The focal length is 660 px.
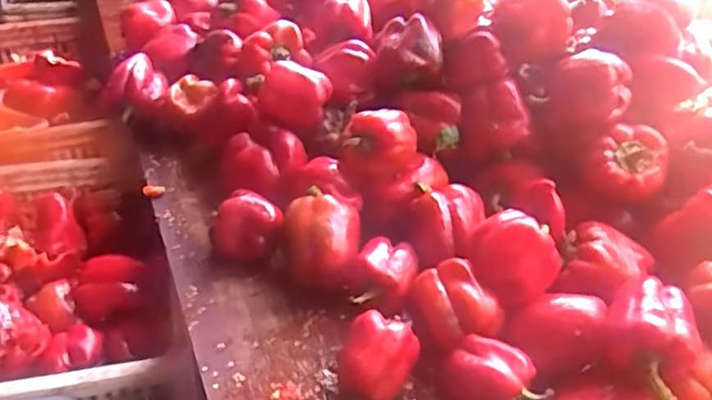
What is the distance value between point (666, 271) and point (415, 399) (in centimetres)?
29.1

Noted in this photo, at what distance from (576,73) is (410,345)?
348 millimetres

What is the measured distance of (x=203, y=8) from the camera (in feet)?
3.229

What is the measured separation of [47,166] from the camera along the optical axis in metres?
0.881

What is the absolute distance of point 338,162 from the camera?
0.722m

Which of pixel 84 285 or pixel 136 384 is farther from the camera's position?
pixel 84 285

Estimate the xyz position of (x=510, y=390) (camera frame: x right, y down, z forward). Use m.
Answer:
(0.130, 0.161, 0.554)

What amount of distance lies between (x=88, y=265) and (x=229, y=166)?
0.221 meters

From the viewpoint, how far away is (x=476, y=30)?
0.767 m

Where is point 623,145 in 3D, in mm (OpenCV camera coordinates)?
(277, -56, 701)

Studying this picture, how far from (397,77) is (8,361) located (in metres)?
0.532

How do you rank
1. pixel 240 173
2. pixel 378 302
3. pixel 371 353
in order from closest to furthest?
pixel 371 353
pixel 378 302
pixel 240 173

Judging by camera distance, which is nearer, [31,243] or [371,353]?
[371,353]

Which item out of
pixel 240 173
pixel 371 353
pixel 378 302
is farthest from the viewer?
pixel 240 173

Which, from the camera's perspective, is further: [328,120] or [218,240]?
[328,120]

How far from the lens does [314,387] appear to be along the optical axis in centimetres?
60.3

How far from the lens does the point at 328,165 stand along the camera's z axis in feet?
2.431

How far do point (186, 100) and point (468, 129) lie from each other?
1.197 ft

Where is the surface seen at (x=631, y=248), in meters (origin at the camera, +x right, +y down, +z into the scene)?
(0.274, 0.049, 0.666)

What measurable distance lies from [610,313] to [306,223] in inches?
11.61

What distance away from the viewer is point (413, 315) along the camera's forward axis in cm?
63.1

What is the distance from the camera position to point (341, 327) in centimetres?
64.9

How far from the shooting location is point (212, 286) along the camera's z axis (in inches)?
27.15
